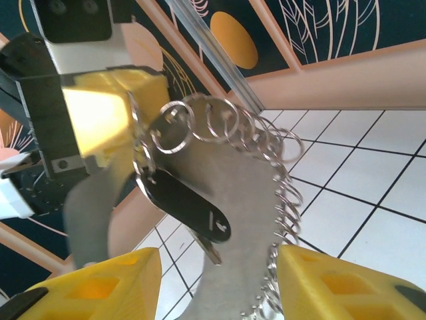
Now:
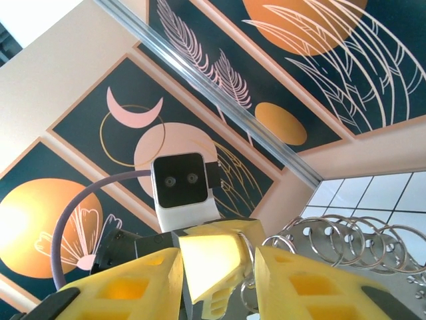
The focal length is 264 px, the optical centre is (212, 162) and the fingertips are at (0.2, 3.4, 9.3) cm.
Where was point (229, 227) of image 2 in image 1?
[124, 81]
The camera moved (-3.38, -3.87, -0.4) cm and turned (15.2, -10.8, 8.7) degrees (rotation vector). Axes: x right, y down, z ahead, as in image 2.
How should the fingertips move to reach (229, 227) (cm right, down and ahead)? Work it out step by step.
Match in image 1: (124, 81)
Lens distortion: small
Corrected for the turn = (124, 81) rotated by (-15.2, 10.8, -8.7) degrees = (174, 165)
Shift in y = 165 - 227 = -62 px
Pixels from centre = 165 - 162 = 3 px
Depth = (focal length × move down - pixels from centre × move ahead) / shift = (264 × (-3.87) - 3 × (-0.4)) / (-62) = (-1021.68 - (-1.2)) / (-62) = -1020.48 / (-62) = 16.5 cm
Right of the camera = (x - centre x) × depth / focal length = (229 - 212) × 16.5 / 264 = 1.1 cm
Down from the camera = (y - centre y) × depth / focal length = (227 - 162) × 16.5 / 264 = 4.1 cm
Offset = (right, down, depth) - fingertips = (1.1, 4.1, 16.5) - (0.2, 3.4, 9.3) = (0.9, 0.7, 7.2) cm
Between the fingers? no
